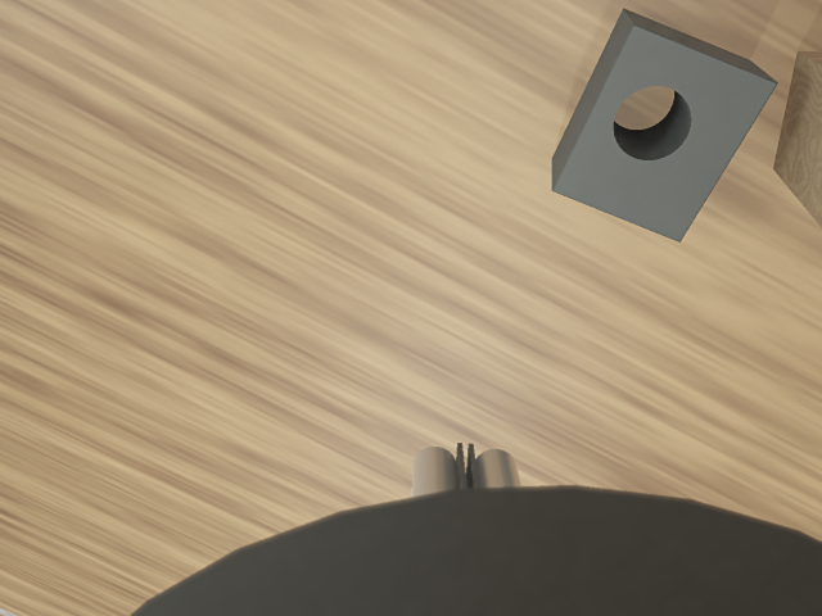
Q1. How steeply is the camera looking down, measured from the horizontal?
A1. 59 degrees

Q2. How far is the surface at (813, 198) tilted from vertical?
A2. 0 degrees

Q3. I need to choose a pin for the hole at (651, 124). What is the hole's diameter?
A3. 2.5 centimetres

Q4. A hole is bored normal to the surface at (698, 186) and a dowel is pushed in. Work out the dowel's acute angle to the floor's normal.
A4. 0 degrees

